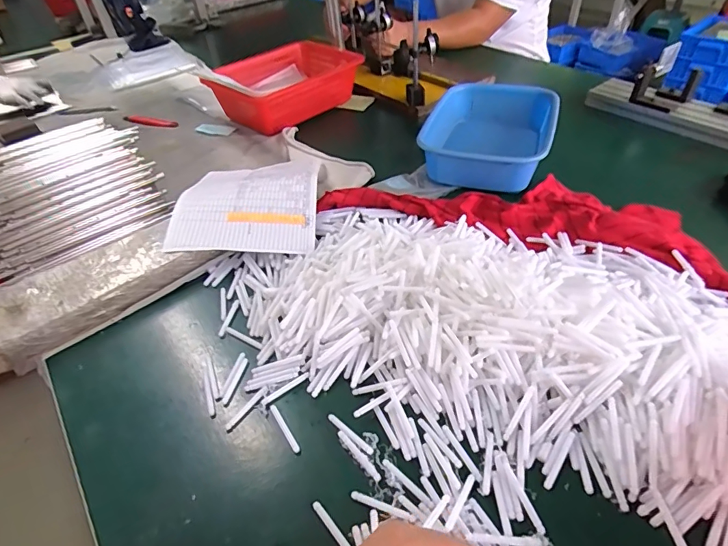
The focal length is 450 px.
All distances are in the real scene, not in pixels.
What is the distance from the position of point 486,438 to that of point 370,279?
215 millimetres

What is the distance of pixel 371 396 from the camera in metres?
0.462

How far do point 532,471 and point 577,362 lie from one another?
0.116m

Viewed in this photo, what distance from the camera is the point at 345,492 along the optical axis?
39.3cm

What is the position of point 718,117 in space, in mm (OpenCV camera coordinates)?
(638, -279, 824)

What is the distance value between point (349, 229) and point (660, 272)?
15.84 inches

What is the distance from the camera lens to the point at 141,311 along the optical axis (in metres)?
0.579

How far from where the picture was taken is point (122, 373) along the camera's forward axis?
502 mm

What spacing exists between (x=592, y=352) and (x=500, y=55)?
1060mm

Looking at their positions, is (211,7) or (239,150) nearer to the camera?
(239,150)

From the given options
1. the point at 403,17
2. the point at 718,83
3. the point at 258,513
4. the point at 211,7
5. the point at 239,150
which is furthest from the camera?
the point at 718,83

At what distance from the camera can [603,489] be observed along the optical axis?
38.5 cm

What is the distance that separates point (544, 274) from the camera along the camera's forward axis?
1.718 ft

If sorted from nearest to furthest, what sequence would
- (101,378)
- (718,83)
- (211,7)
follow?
(101,378) < (211,7) < (718,83)

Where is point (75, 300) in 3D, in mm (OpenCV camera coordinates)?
(-348, 33, 540)

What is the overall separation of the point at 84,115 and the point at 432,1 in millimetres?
1065

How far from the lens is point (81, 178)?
2.210 ft

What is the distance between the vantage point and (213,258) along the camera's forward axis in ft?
2.037

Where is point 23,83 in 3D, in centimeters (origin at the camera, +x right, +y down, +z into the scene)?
(-73.3, -40.7, 97.4)

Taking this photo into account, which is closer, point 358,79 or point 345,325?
point 345,325

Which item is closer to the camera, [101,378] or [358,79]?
[101,378]

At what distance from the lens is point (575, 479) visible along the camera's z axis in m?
0.393

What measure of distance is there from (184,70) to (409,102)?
1.938 feet
